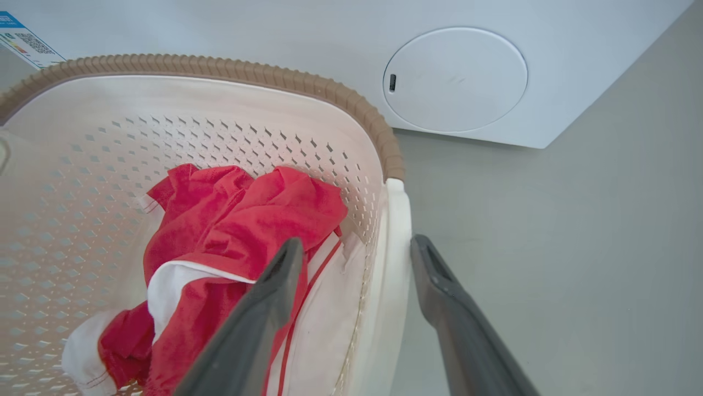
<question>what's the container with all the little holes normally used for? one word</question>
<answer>Laundry</answer>
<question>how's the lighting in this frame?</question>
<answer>Bright and fairly even</answer>
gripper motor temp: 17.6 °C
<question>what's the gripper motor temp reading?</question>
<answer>17.6 °C</answer>
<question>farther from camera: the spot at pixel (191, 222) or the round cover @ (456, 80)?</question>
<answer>The spot at pixel (191, 222)</answer>
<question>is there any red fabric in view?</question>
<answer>Yes, there's red fabric in view.</answer>
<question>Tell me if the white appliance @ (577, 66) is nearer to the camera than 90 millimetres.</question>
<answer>No</answer>
